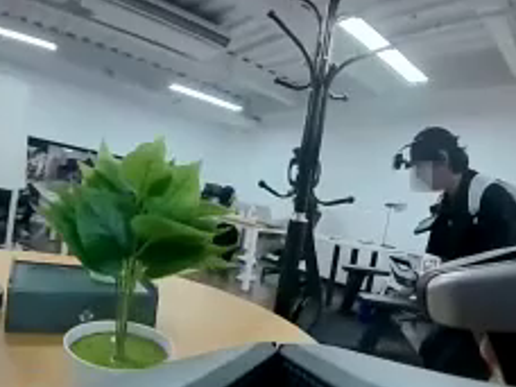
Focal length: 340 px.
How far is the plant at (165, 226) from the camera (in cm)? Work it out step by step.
True size ~ 12.6 cm
Edges: (84, 268), (211, 203)
Size in pixels = sqrt((211 - 84)**2 + (268 - 203)**2) = 143 px
Depth = focal length * true size / size in pixels = 340 * 12.6 / 143 = 30.0 cm
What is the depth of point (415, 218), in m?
3.707
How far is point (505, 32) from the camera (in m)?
2.394
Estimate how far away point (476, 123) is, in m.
3.347
